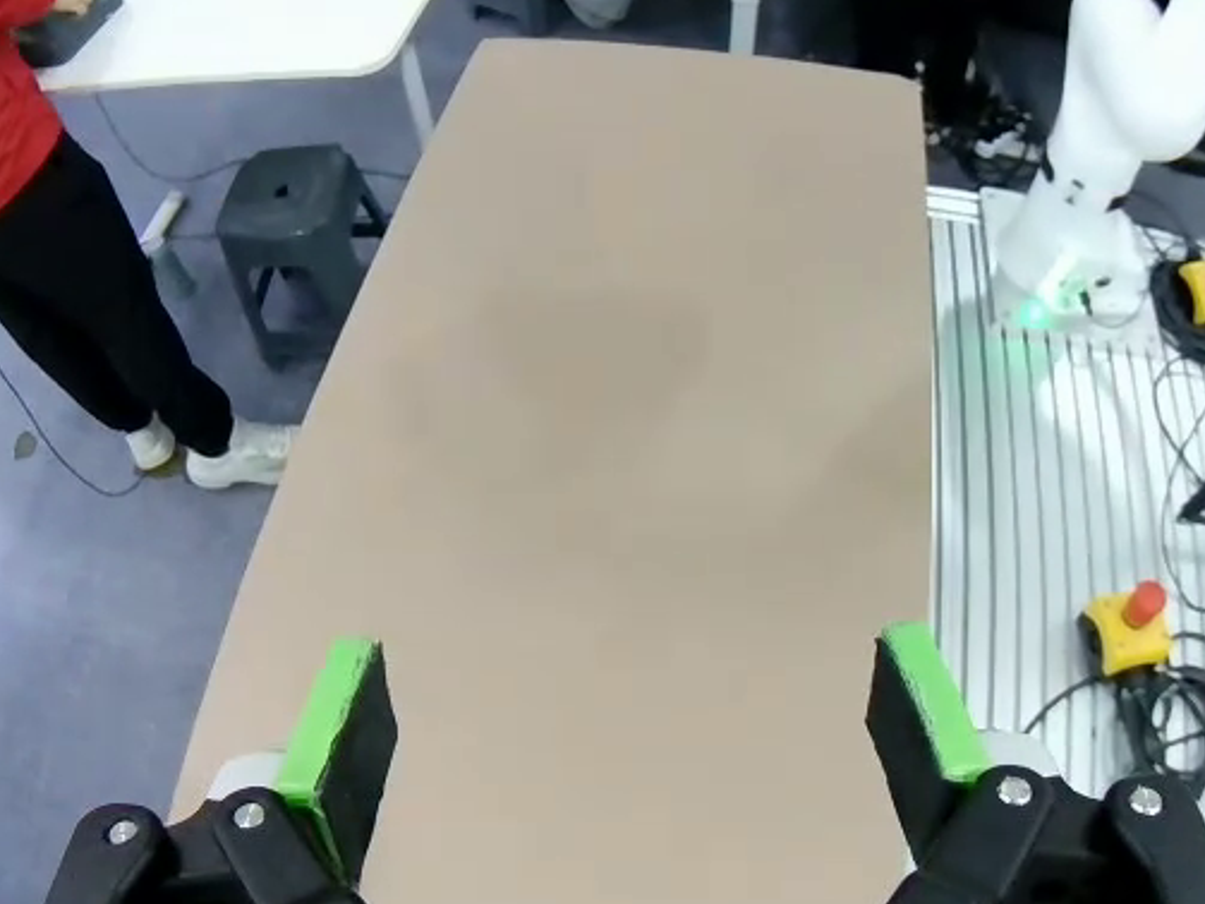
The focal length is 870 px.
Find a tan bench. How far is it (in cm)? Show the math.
Pixel: (657, 377)
Opposite edges: (284, 484), (930, 551)
Span in the image = sqrt((930 - 284)**2 + (551 - 484)**2) = 649 px
Actual span ~ 59.6 cm
Distance from the camera = focal length * actual span / span in the image = 870 * 59.6 / 649 = 79.9 cm
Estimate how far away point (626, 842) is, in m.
0.610
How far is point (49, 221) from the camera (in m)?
1.062
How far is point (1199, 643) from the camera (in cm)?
79.6
